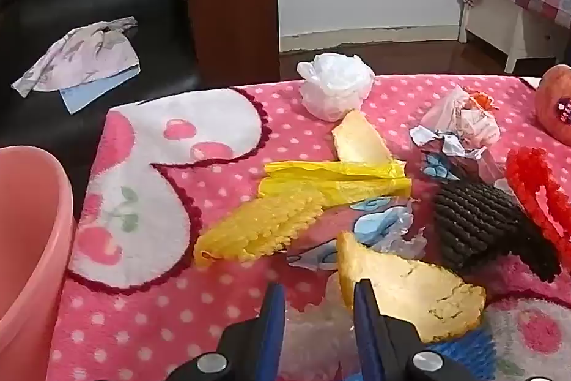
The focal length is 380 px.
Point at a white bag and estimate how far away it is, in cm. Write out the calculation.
Location: (338, 81)
Edge pixels: (332, 53), (343, 116)
Size in pixels = √((343 - 332)² + (116 - 53)²) = 64 px
True size ≈ 5.2 cm
Depth = focal length × true size / size in pixels = 380 × 5.2 / 64 = 30.9 cm
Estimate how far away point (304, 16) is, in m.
1.504
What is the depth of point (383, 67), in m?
1.543
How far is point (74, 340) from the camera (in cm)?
16.9
